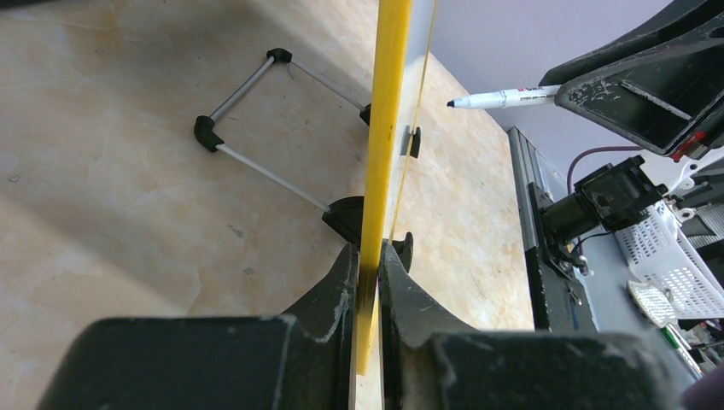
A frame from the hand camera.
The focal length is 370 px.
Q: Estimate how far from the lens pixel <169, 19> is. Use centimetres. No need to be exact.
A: 27 cm
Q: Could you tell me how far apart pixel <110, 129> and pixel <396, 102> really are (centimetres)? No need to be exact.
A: 18 cm
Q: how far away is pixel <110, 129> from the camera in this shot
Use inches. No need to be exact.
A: 8 in
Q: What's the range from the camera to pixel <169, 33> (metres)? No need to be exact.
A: 0.26 m
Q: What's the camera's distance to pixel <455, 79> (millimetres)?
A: 723 mm
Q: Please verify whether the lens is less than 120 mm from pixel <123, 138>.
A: no
